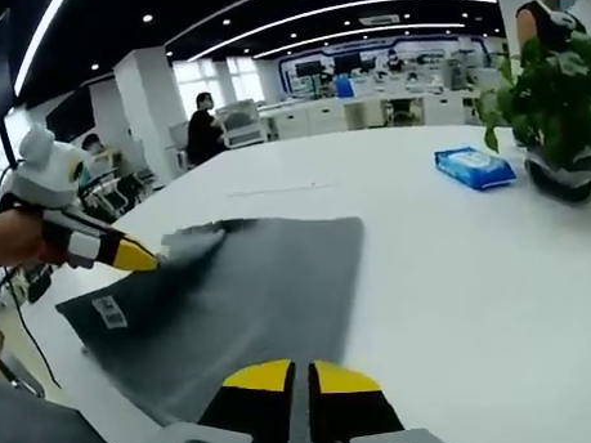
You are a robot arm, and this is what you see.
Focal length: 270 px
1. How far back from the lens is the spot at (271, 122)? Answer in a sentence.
Relative to the camera, the spot at (271, 122) sits at a depth of 2.866 m.
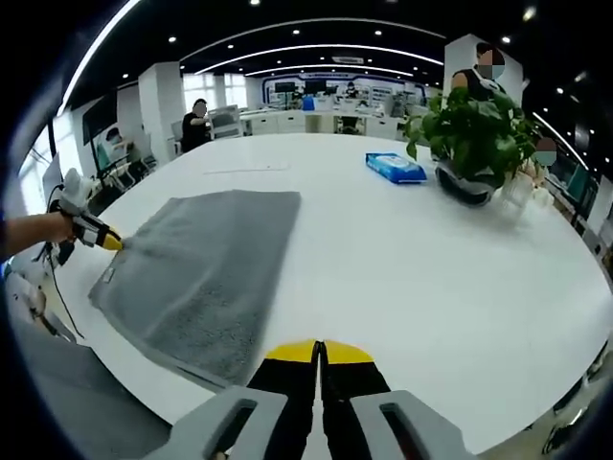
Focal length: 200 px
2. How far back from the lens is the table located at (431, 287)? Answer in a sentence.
Relative to the camera, the table located at (431, 287) sits at a depth of 0.220 m.
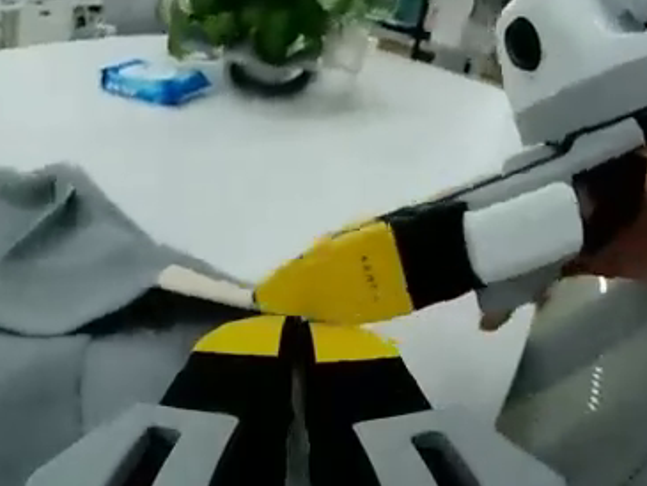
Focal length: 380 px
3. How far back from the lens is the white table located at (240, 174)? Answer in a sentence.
Relative to the camera, the white table located at (240, 174) sits at a depth of 0.381 m.
